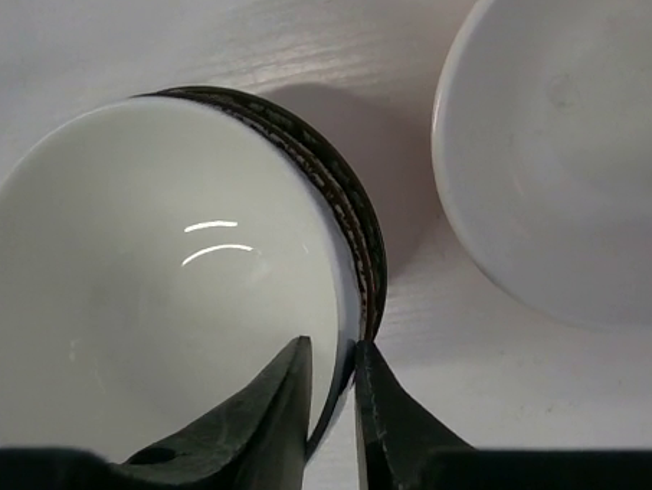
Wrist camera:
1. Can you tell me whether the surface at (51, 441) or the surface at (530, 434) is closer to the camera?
surface at (51, 441)
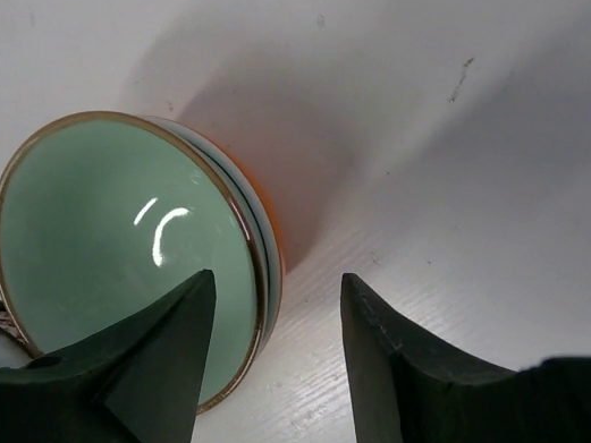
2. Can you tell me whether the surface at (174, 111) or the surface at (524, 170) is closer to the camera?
surface at (524, 170)
